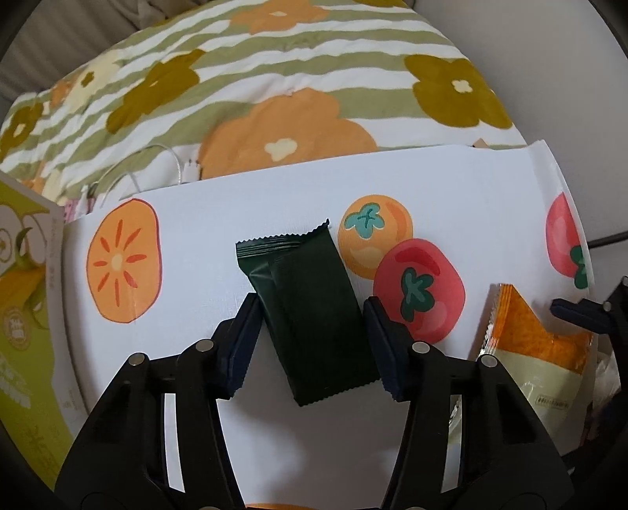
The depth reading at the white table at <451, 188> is 13.6 centimetres.
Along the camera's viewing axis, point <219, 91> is 37.6 centimetres out.
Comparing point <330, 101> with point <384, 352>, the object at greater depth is point <330, 101>.
